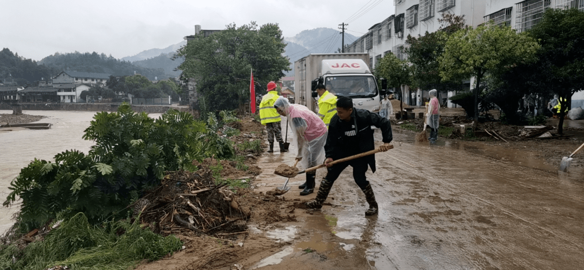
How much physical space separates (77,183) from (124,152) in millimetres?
757

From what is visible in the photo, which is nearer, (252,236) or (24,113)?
(252,236)

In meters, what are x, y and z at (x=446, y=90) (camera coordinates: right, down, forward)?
(10.95, -3.18, 30.08)

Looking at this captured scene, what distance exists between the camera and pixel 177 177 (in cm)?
557

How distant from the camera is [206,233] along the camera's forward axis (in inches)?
189

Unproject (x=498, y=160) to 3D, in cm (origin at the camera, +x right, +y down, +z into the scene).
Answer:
(482, 59, 988)

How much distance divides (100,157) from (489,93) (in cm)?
1715

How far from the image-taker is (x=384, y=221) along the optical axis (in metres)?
5.29

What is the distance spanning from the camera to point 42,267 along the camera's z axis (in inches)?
171

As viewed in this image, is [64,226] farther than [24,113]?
No

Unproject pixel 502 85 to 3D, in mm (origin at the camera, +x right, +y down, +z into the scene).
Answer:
(8037, -1883, 16219)

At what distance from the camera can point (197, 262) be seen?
4.02 m

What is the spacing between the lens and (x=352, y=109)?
5340mm

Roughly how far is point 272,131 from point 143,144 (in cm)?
628

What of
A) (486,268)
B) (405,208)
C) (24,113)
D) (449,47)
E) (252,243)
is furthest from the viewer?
(24,113)

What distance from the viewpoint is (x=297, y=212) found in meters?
5.85

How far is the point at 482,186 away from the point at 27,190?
6630 millimetres

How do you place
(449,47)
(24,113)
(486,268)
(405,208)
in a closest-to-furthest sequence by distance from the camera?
(486,268), (405,208), (449,47), (24,113)

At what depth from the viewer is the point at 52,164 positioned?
5102mm

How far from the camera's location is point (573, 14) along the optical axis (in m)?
12.8

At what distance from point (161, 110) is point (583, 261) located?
64454 mm

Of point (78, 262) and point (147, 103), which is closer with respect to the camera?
point (78, 262)

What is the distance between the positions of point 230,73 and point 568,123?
21.3m
